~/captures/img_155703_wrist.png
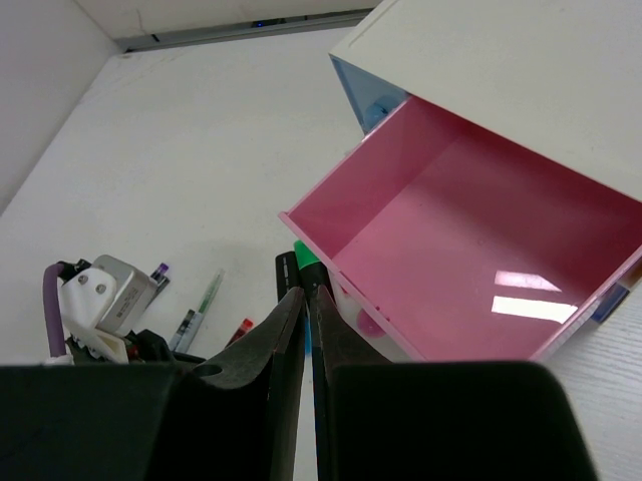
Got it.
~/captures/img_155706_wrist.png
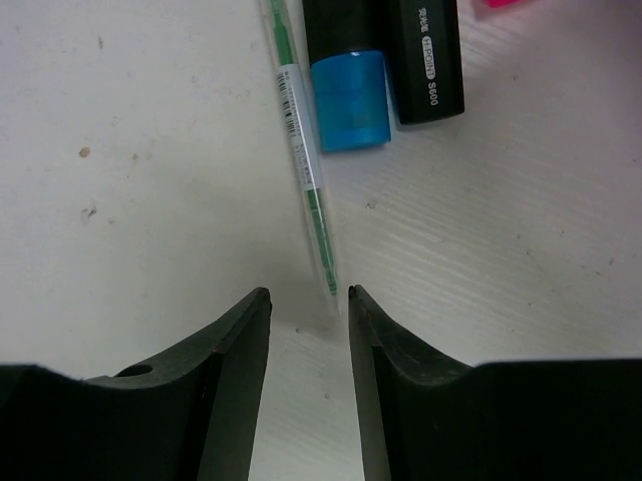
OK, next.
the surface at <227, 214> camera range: 17.2 centimeters
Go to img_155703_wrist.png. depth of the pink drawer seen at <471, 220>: 26.2 centimeters
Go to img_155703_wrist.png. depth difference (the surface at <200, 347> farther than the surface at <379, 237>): 11.9 centimeters
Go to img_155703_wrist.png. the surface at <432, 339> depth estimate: 23.8 centimeters
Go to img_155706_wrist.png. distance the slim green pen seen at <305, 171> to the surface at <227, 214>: 4.0 centimeters
